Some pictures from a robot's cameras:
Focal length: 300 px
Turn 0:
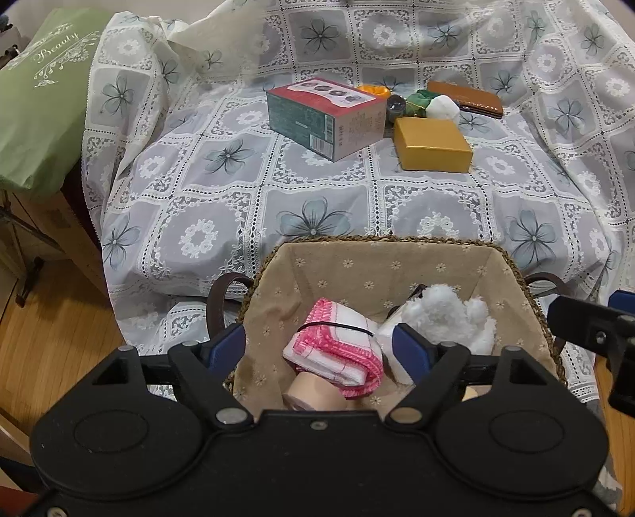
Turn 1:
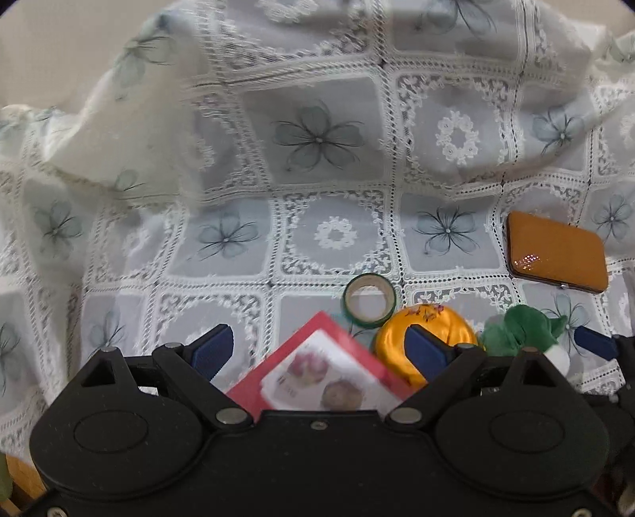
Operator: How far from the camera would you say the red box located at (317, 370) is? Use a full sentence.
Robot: The estimated depth of the red box located at (317, 370) from the camera is 18.3 centimetres.
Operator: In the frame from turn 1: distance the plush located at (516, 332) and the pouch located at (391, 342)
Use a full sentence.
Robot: distance from the plush located at (516, 332) to the pouch located at (391, 342) is roughly 10.6 centimetres
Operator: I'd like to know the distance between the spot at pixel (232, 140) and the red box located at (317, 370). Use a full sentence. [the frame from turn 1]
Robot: Taking depth into account, the spot at pixel (232, 140) and the red box located at (317, 370) are 20.6 centimetres apart.
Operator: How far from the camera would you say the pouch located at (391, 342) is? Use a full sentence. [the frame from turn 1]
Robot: The pouch located at (391, 342) is at a depth of 21.2 centimetres.
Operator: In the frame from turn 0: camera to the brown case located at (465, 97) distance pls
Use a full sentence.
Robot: Looking through the camera, the brown case located at (465, 97) is about 45.2 centimetres away.
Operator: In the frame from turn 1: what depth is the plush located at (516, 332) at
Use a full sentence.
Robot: The plush located at (516, 332) has a depth from the camera of 19.6 centimetres.
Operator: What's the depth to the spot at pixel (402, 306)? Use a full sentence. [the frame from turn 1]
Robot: The camera sees the spot at pixel (402, 306) at a depth of 26.7 centimetres.
